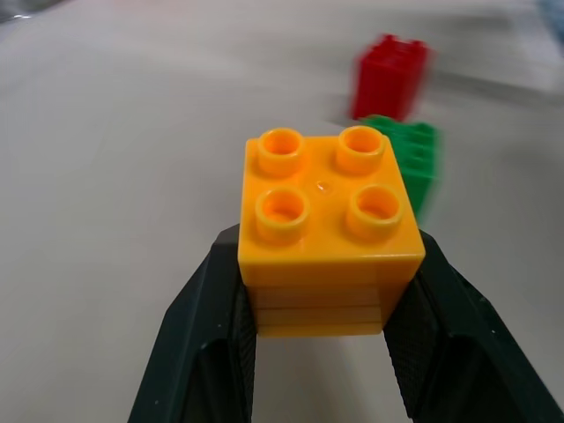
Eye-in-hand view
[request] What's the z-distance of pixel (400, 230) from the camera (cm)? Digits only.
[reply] 6.6
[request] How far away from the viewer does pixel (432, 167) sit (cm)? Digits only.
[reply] 12.9
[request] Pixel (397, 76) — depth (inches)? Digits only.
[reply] 7.2
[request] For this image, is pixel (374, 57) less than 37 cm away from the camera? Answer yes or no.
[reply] Yes
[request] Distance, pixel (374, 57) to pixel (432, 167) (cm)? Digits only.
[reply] 9.1
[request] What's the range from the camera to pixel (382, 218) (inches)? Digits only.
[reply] 2.7
